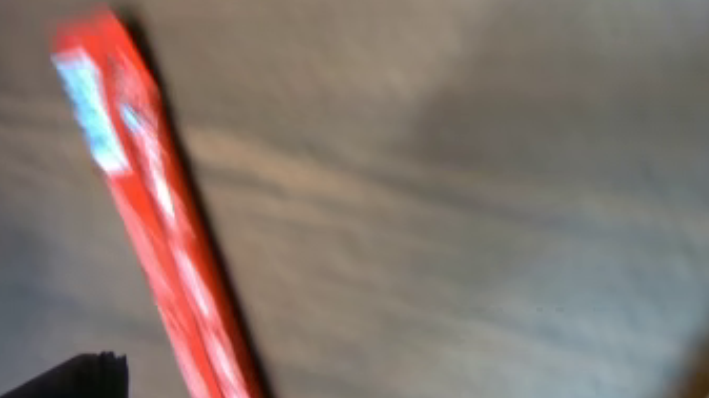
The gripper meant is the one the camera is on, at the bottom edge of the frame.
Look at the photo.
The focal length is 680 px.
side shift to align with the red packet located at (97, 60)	Left 3.9 in
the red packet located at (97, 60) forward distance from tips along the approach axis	4.3 in
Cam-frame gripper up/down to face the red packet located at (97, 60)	Up
